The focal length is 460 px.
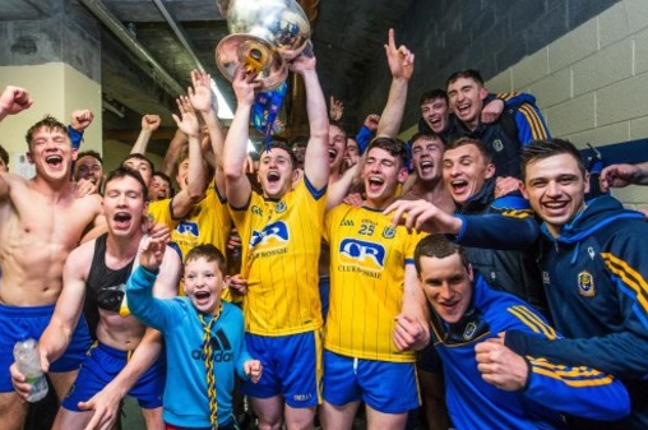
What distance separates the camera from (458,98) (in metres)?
3.11

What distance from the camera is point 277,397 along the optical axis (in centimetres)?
243

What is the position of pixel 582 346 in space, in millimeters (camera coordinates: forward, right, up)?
(1483, 812, -415)

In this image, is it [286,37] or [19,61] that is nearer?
[286,37]

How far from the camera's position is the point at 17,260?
240cm

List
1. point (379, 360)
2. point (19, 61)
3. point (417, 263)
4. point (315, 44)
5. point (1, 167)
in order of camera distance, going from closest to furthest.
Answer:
point (417, 263)
point (379, 360)
point (1, 167)
point (19, 61)
point (315, 44)

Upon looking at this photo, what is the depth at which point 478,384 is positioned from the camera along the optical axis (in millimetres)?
1821

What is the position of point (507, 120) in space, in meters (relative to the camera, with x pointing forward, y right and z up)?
(2.92, 1.14, 0.59)

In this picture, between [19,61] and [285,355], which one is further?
[19,61]

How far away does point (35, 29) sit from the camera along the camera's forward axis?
412 cm

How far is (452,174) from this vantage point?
2483mm

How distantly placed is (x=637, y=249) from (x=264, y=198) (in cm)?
183

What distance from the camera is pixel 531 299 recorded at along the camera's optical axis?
7.29 ft

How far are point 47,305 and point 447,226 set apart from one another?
2140 mm

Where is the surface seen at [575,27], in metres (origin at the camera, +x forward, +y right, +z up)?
(2.82, 1.49, 1.12)

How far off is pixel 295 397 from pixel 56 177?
1.83m

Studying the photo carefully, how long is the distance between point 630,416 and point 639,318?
373 millimetres

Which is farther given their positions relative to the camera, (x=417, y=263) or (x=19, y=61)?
(x=19, y=61)

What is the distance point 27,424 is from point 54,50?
326 cm

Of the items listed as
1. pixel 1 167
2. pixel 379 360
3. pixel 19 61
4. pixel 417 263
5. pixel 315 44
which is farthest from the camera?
pixel 315 44

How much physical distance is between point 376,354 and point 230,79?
1.72m

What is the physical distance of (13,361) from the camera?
7.58ft

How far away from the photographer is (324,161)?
2.53 m
